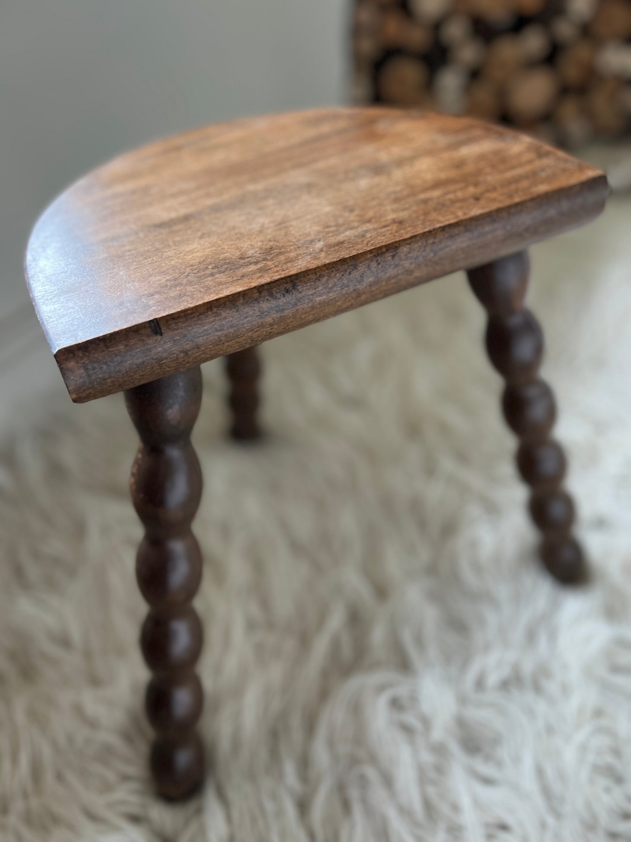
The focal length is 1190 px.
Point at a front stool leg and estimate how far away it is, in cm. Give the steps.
Location: (168, 575)
Edges: (165, 380), (175, 797)
Size in pixels = √((175 - 165)² + (797 - 380)²) = 417 px
Physical size ≈ 22.5 cm
Distance = focal length × physical size / size in pixels = 1190 × 22.5 / 417 = 64.2 cm
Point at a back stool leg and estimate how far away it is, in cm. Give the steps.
Location: (528, 408)
Edges: (495, 262), (569, 580)
Size in pixels = √((569 - 495)² + (580 - 262)²) = 326 px
Physical size ≈ 20.0 cm
Distance = focal length × physical size / size in pixels = 1190 × 20.0 / 326 = 73.0 cm
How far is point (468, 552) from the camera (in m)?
0.823
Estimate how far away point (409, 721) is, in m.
0.719
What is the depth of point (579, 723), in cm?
71.1
